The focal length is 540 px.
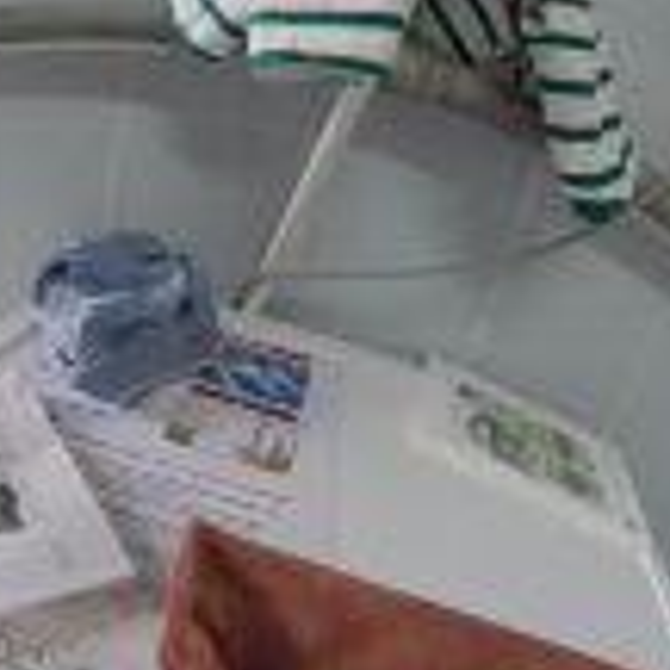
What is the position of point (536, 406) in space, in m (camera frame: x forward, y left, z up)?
(0.532, -0.211, -0.061)

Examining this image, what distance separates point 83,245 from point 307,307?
0.228m

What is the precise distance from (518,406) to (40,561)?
44.5 cm

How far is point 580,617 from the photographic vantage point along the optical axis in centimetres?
27.9

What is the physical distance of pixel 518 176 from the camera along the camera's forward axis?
498mm

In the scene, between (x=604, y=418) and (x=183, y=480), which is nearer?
(x=183, y=480)

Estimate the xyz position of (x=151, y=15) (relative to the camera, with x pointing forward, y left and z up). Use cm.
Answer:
(38.2, 12.6, 28.3)

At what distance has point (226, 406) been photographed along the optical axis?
36.0 centimetres

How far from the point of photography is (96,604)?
0.182 metres

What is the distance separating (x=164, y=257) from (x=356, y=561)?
0.316 meters

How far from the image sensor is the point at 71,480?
0.753ft

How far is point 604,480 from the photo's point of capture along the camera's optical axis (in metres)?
0.446

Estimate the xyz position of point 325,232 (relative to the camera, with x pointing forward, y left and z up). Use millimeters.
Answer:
(528, 6, 101)

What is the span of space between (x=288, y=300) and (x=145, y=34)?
0.297 meters

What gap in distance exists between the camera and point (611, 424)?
0.575 m

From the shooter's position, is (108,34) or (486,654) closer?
(486,654)

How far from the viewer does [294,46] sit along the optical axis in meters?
0.267

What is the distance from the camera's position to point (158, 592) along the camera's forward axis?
0.656 ft

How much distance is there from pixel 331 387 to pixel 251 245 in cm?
18.2

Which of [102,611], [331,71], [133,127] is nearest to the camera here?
[102,611]

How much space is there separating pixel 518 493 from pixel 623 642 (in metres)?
0.143

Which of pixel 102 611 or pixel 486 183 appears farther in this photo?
pixel 486 183

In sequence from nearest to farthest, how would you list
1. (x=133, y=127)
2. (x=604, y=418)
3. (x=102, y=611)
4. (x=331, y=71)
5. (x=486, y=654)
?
(x=102, y=611) → (x=486, y=654) → (x=331, y=71) → (x=133, y=127) → (x=604, y=418)
